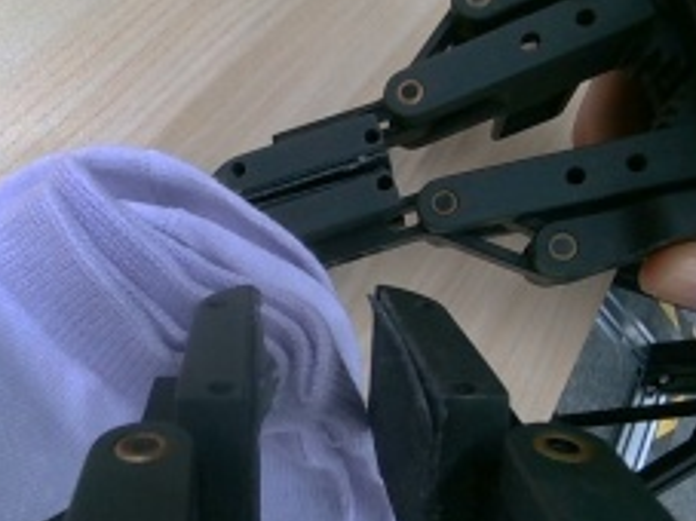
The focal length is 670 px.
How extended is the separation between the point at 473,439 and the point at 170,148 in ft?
0.34

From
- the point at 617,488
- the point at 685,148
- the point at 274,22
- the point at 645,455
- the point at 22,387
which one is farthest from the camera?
the point at 645,455

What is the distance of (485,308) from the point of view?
202 millimetres

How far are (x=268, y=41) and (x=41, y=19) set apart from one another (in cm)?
5.8

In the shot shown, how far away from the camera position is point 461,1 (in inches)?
5.31

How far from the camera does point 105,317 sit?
9.4 centimetres

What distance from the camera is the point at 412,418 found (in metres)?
0.08

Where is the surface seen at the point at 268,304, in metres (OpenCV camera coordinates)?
(-0.012, 0.007, 0.102)

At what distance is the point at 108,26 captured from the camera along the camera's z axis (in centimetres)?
14.7

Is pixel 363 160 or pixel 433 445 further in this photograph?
pixel 363 160

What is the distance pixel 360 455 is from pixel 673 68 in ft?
0.30

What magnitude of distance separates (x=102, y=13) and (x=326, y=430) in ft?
0.35

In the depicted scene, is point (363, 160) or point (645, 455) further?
point (645, 455)

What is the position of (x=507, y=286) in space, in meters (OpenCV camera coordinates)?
(0.047, 0.008, 0.210)

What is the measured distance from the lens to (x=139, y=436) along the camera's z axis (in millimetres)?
64

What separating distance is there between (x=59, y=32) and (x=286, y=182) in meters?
0.06

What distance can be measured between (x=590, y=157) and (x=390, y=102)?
37mm

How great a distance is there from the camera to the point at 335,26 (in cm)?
19.0

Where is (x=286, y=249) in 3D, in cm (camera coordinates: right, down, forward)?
(-1.0, -0.2, 10.5)

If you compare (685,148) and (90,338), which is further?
(685,148)

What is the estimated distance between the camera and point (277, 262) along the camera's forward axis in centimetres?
10.4

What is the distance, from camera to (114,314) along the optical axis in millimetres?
94

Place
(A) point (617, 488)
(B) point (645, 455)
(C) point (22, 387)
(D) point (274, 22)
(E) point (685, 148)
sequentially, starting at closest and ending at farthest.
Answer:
(A) point (617, 488) < (C) point (22, 387) < (E) point (685, 148) < (D) point (274, 22) < (B) point (645, 455)
